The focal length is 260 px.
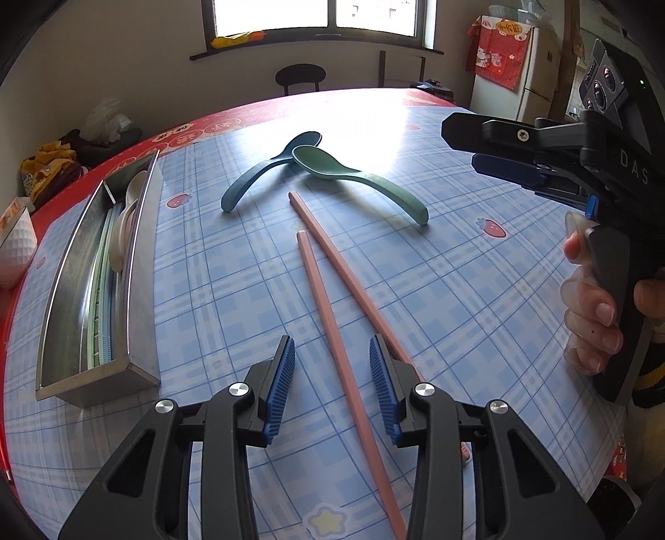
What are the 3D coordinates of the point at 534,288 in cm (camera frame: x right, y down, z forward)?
(15.5, 1.0, 14.9)

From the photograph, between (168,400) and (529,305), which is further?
(529,305)

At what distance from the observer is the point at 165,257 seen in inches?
6.84

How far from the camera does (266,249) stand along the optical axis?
0.176 meters

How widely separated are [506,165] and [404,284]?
124 millimetres

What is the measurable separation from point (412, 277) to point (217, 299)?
4.87 inches

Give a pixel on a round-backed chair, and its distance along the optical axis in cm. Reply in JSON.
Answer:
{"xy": [299, 79], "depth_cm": 96.1}

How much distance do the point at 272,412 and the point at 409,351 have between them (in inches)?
3.15

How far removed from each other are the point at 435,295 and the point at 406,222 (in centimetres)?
6.9

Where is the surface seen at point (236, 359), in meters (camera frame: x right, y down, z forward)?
(-0.050, 0.044, 0.125)

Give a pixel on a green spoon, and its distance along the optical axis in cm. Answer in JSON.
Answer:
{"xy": [361, 178], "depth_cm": 20.0}

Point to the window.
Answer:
(312, 16)

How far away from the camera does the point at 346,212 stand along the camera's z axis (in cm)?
20.0

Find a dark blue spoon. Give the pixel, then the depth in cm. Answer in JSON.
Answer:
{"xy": [253, 176], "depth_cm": 20.8}

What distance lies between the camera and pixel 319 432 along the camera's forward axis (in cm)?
10.3

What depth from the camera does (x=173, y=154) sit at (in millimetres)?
316

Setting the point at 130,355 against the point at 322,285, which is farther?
the point at 322,285

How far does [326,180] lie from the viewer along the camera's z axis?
0.232 meters

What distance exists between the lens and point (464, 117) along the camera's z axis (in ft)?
0.283

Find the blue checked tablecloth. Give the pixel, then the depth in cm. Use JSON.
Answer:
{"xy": [457, 290], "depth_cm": 15.1}

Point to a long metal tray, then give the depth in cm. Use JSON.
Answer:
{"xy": [141, 299], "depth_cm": 12.4}

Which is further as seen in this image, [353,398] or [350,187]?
[350,187]

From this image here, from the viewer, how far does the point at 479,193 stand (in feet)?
0.741
